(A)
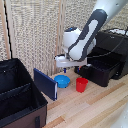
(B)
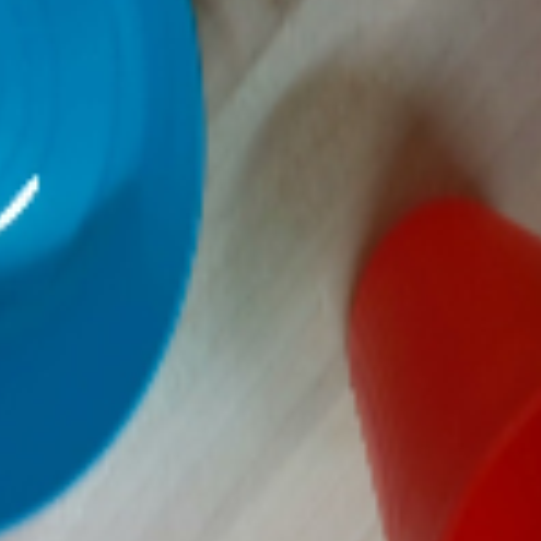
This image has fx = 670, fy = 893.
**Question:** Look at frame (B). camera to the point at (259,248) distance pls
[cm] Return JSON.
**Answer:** {"answer_cm": 17.5}

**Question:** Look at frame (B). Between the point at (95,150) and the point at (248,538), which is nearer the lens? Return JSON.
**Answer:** {"answer": "point at (95,150)"}

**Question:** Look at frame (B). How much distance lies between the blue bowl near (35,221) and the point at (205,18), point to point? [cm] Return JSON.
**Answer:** {"answer_cm": 5.6}

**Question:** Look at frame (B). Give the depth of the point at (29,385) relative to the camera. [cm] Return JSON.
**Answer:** {"answer_cm": 15.2}

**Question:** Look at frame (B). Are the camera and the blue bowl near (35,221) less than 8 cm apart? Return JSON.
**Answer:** {"answer": false}

